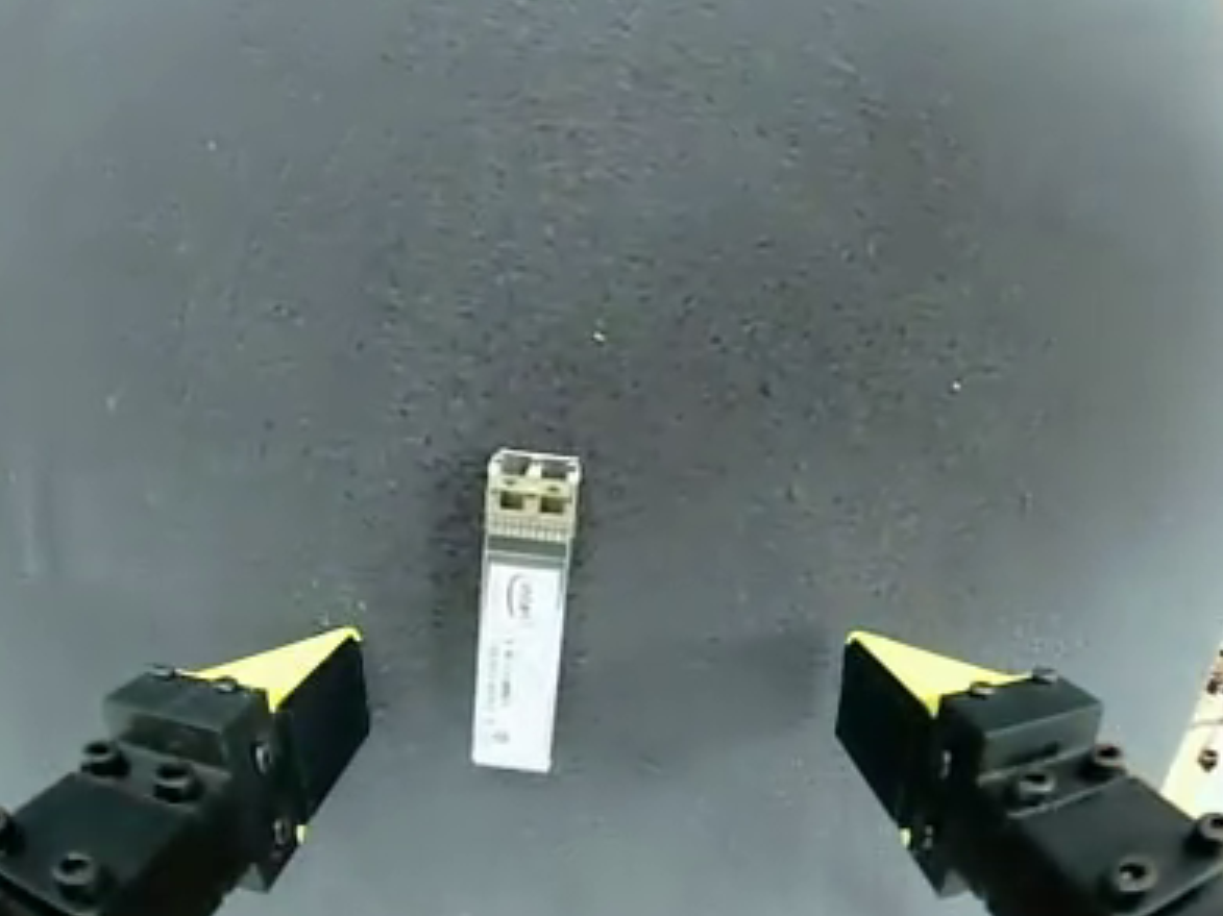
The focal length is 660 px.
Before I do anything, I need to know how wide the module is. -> 1.4 centimetres
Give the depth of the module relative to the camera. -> 10.1 centimetres
